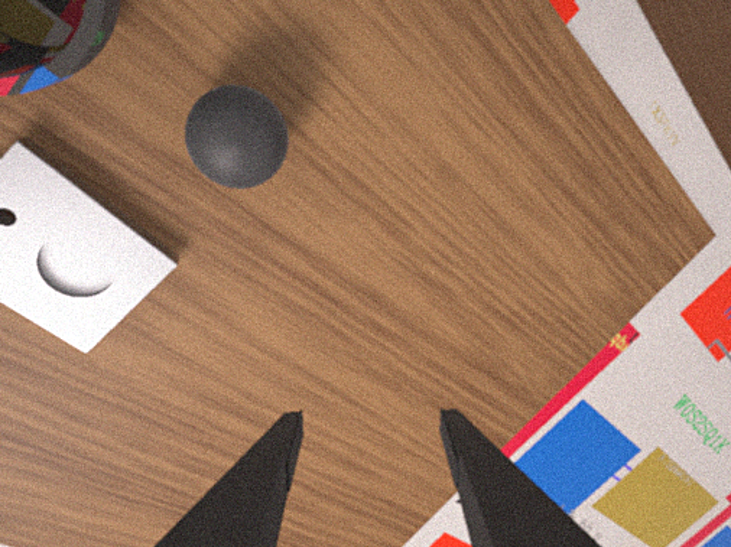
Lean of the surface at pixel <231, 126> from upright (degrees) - 67°
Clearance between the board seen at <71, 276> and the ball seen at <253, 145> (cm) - 4.5 cm
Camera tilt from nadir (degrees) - 28°
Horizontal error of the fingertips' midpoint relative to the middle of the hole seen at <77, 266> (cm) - 11.1 cm
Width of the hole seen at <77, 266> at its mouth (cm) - 3.3 cm
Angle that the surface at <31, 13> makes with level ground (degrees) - 0°
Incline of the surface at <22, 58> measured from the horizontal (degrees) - 77°
